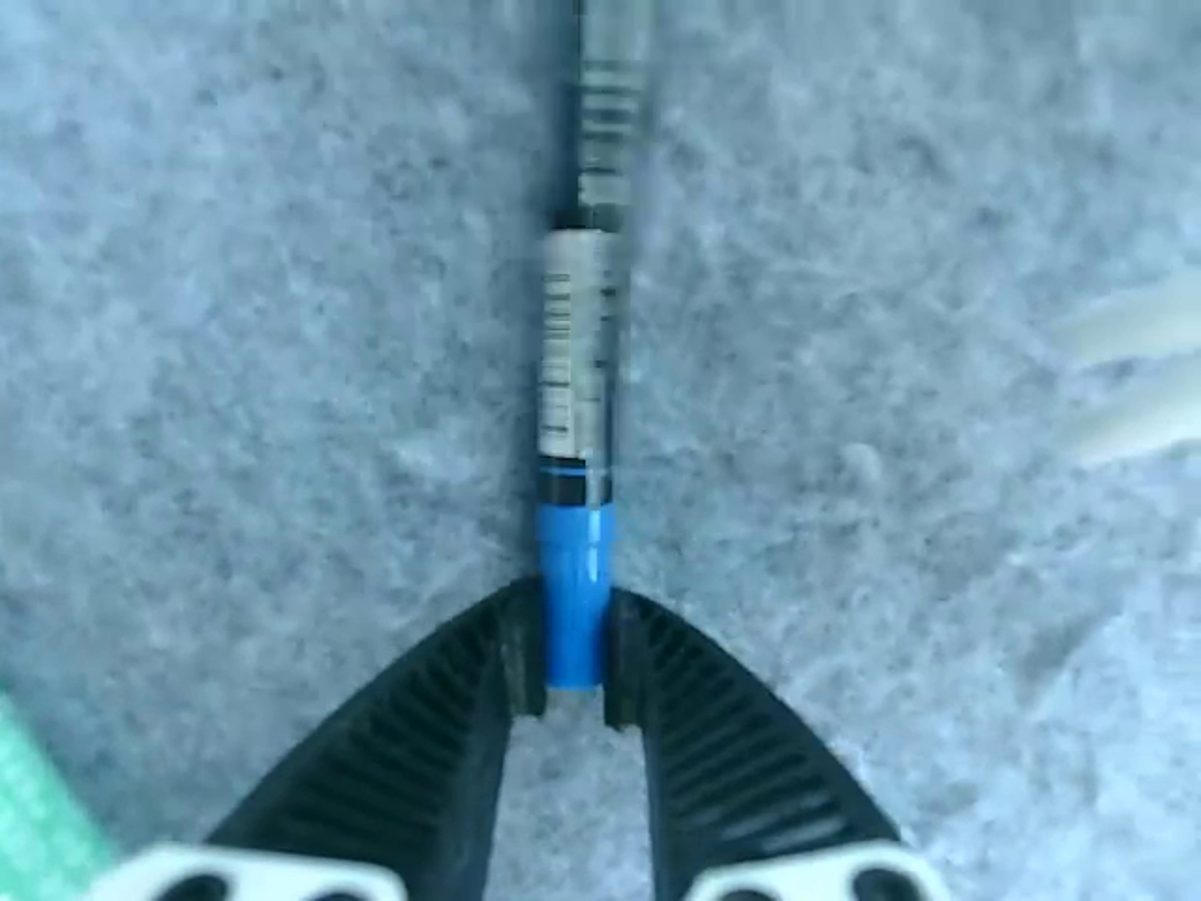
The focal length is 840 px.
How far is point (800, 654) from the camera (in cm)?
12.4
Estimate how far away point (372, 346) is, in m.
0.116
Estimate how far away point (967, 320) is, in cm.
12.0
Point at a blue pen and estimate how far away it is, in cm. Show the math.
Location: (586, 244)
Edges: (543, 340), (616, 345)
Apparent size = sqrt((616 - 543)^2 + (345 - 340)^2) = 73 px
Physical size ≈ 1.0 cm
Depth = focal length * physical size / apparent size = 840 * 1.0 / 73 = 11.5 cm
